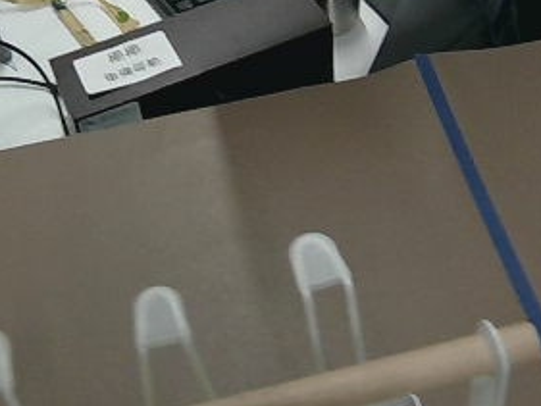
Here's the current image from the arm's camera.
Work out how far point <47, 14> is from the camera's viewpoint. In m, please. 0.867
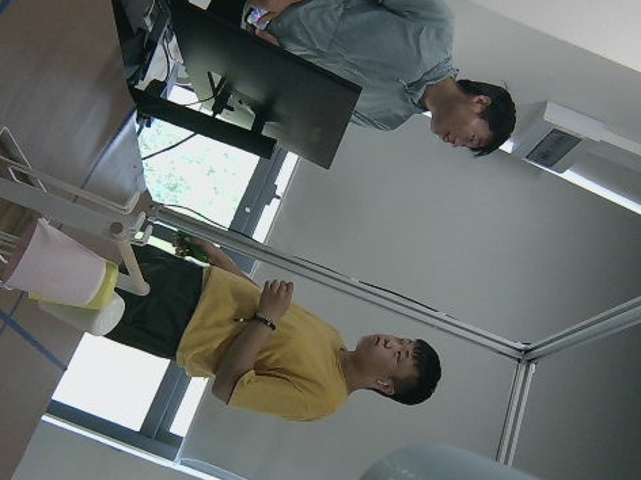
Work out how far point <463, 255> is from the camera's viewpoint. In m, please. 2.752
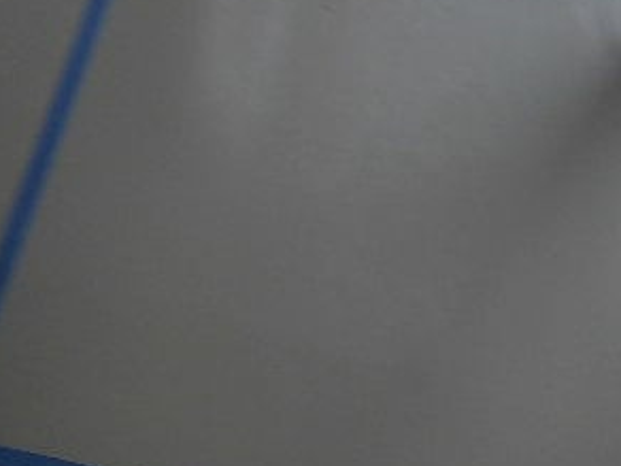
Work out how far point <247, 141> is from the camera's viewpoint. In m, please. 0.526
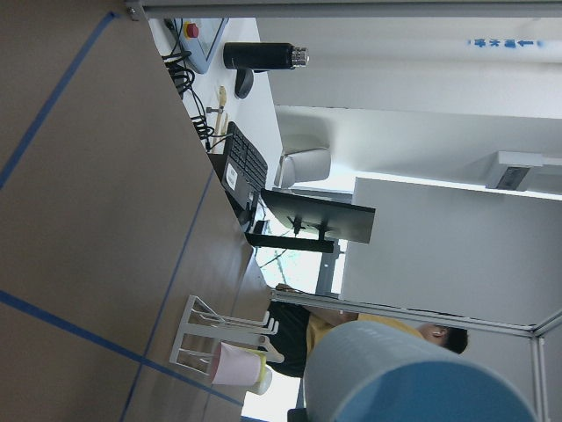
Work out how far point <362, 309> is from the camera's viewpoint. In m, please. 1.435
